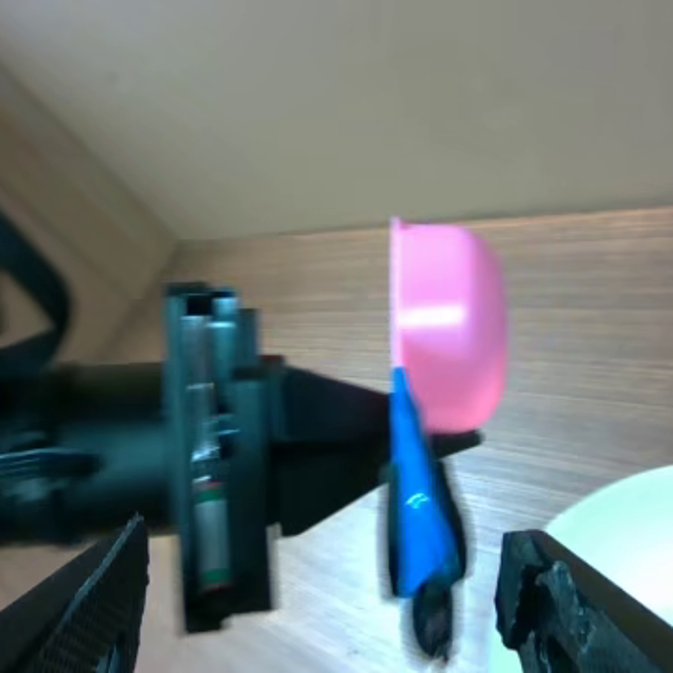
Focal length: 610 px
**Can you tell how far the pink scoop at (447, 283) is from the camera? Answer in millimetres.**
From the viewpoint of this photo, the pink scoop at (447, 283) is 181 millimetres away.

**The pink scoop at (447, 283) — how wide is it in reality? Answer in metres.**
To grasp the pink scoop at (447, 283), the gripper must open about 0.035 metres.

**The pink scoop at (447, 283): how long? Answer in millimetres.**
The overall length of the pink scoop at (447, 283) works out to 66 millimetres.

